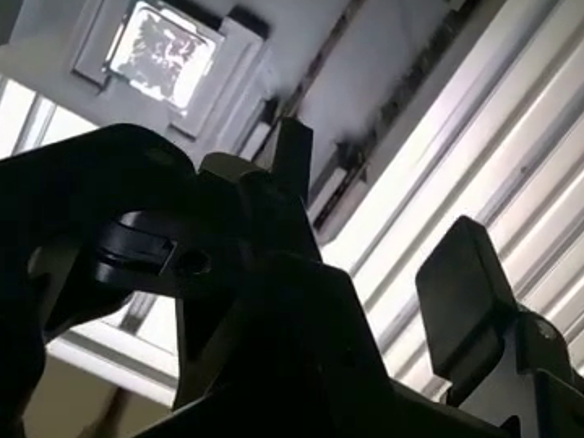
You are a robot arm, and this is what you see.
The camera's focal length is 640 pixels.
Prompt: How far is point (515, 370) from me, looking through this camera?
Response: approximately 10.2cm

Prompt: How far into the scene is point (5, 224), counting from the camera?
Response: approximately 8.3cm

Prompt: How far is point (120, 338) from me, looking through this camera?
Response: approximately 34.6cm

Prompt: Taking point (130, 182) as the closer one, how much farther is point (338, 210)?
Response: approximately 16.9cm

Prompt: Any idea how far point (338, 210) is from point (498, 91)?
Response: approximately 8.6cm

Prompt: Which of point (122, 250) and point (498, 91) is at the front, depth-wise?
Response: point (122, 250)

